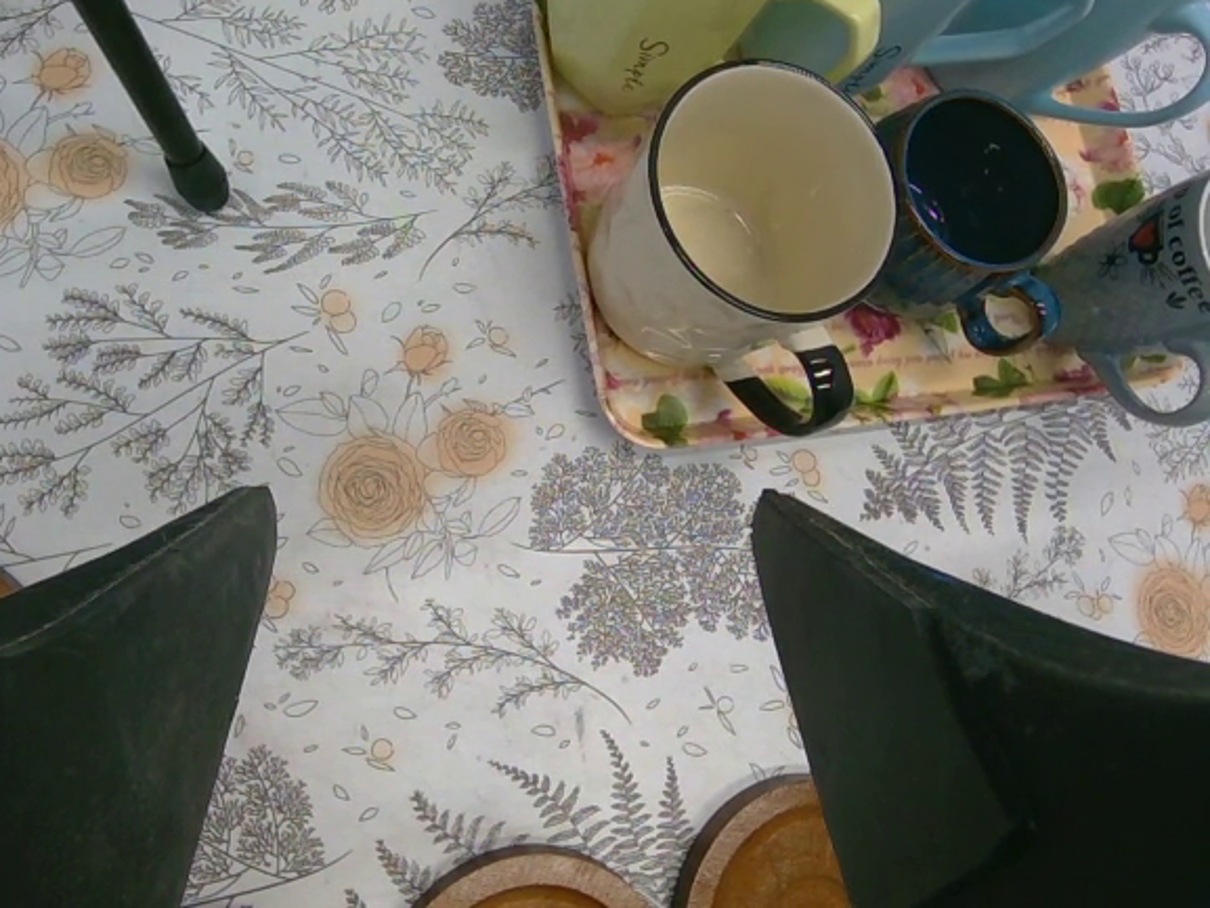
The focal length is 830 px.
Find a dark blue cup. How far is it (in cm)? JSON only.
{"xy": [980, 179], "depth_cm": 33.6}
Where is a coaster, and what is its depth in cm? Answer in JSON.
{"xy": [764, 850], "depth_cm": 30.1}
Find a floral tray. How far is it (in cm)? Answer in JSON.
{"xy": [913, 368], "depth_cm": 36.3}
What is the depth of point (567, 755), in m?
0.30
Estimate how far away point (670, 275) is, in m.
0.26
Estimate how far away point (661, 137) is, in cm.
26.4
